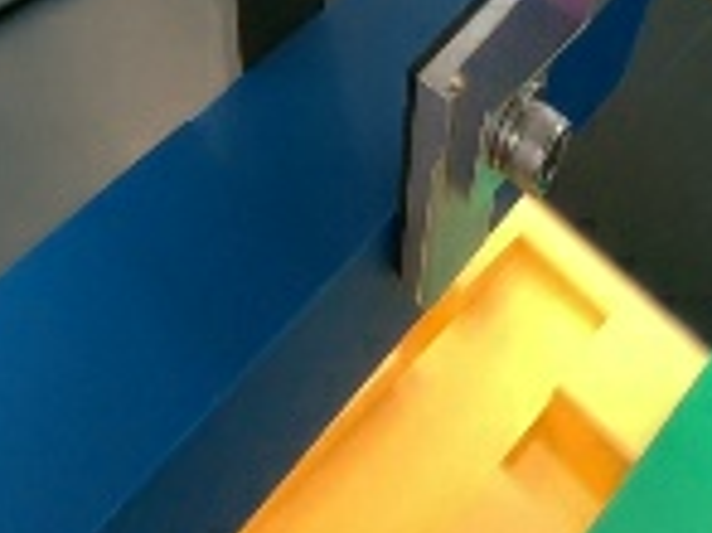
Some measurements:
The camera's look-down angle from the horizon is 47°.
